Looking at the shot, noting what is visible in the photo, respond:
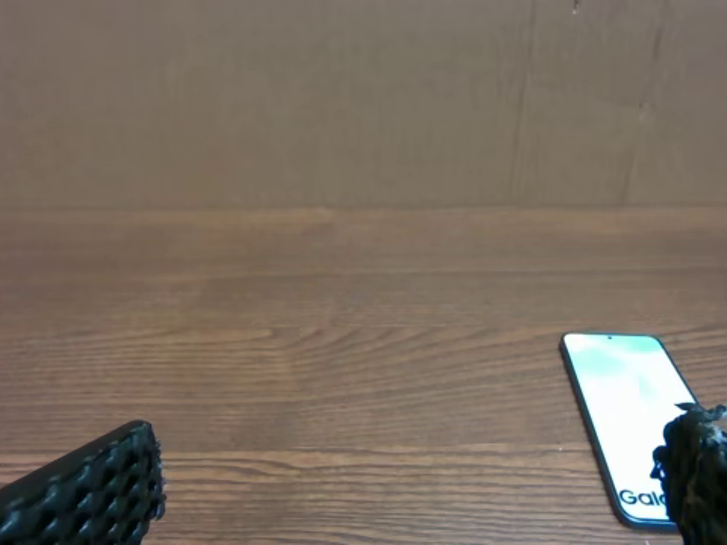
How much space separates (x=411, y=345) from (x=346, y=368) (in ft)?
0.180

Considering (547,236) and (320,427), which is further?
(547,236)

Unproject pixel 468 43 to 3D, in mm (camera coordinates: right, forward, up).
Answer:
(115, 526, 249)

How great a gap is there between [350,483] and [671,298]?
0.331m

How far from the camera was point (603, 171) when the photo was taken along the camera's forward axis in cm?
58.8

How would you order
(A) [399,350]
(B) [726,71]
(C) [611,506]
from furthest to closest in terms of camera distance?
(B) [726,71] → (A) [399,350] → (C) [611,506]

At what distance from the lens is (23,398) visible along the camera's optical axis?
0.350 m

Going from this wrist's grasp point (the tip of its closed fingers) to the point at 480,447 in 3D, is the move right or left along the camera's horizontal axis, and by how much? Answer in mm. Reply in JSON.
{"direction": "right", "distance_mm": 66}

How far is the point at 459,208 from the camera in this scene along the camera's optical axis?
604 mm

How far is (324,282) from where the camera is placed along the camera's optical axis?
0.466 metres

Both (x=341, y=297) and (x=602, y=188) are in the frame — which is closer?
(x=341, y=297)

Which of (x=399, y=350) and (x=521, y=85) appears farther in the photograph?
(x=521, y=85)

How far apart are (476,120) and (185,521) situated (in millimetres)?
486

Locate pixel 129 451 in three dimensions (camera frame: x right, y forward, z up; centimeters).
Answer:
(-3.9, 8.4, -3.0)

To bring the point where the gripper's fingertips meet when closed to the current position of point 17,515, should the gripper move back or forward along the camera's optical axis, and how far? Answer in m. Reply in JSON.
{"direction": "back", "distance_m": 0.029}

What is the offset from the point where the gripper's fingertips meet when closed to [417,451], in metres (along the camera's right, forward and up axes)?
(0.027, 0.200, -0.075)

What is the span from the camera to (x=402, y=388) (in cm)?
34.2

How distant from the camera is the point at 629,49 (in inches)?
20.48

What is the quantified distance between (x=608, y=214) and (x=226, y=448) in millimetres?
501

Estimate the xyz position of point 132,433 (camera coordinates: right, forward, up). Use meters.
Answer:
(-0.039, 0.086, -0.027)

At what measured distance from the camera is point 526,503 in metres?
0.262

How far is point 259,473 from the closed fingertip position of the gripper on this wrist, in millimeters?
220

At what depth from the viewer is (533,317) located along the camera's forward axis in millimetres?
407

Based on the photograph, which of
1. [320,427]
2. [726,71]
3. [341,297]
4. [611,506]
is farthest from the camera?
[726,71]

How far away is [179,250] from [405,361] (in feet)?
0.958

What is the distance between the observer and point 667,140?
0.565 metres

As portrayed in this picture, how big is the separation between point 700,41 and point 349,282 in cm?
46.8
